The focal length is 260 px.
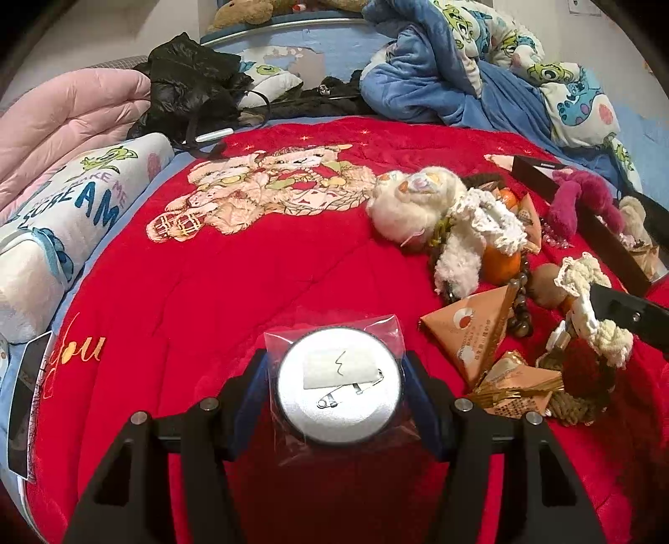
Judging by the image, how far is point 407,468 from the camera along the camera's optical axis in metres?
0.092

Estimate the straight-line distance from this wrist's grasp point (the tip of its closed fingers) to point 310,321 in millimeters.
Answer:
31

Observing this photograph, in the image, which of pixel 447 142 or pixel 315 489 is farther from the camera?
pixel 447 142

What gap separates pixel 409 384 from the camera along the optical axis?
9.9 cm

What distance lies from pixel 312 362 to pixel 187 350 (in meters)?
0.087

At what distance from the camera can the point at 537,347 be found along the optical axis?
0.127m

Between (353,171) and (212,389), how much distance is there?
1.014 feet

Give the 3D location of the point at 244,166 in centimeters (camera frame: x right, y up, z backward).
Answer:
(-14.6, 19.4, -36.2)

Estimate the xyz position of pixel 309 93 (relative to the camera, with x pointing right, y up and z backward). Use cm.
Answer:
(-10.1, 77.2, -80.6)

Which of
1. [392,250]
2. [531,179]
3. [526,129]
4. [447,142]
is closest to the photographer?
[392,250]

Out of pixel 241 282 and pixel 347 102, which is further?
pixel 347 102

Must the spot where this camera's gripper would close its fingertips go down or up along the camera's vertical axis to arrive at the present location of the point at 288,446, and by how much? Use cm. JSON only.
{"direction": "down", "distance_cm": 3.6}

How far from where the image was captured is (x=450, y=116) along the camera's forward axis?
61.8cm

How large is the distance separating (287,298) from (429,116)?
30.98 inches

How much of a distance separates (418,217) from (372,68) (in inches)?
31.81

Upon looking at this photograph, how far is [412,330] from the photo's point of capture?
0.479ft

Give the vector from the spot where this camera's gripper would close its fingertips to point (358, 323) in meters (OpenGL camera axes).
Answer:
(0.013, 0.015, -0.002)

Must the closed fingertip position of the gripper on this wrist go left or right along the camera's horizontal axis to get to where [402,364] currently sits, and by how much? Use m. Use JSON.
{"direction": "right", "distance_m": 0.031}

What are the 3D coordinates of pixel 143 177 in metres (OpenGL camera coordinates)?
(-0.391, 0.222, -0.378)

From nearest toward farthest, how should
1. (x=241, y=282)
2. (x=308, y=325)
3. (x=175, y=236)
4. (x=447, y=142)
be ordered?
(x=308, y=325), (x=241, y=282), (x=175, y=236), (x=447, y=142)

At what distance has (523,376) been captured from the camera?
90mm

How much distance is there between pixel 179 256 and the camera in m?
0.197

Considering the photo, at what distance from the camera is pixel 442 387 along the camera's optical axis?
3.38 inches

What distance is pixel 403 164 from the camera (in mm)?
350

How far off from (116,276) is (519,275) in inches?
13.75

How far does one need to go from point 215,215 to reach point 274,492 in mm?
252
